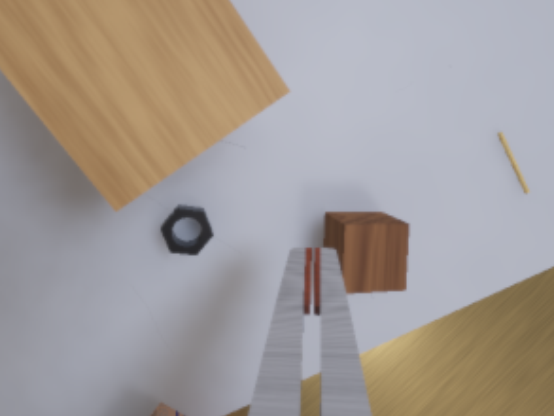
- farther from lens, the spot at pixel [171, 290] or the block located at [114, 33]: spot at pixel [171, 290]
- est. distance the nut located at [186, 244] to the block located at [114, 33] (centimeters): 10.4
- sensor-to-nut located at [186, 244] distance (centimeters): 19.8
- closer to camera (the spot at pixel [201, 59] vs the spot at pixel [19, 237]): spot at pixel [201, 59]
